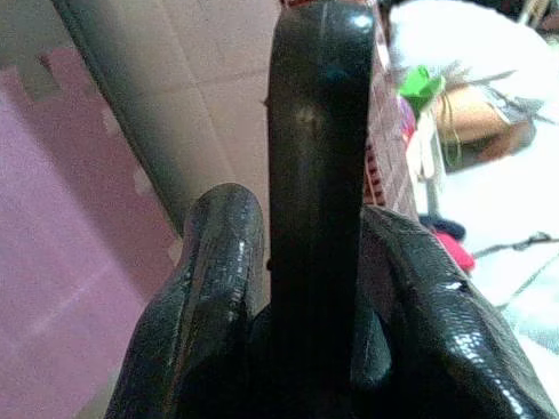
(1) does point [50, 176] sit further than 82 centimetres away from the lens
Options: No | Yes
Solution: No
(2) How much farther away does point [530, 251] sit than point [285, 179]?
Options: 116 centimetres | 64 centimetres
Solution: 116 centimetres
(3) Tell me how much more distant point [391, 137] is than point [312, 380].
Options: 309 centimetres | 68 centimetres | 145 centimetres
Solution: 68 centimetres
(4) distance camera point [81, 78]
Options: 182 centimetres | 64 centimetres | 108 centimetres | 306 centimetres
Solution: 64 centimetres
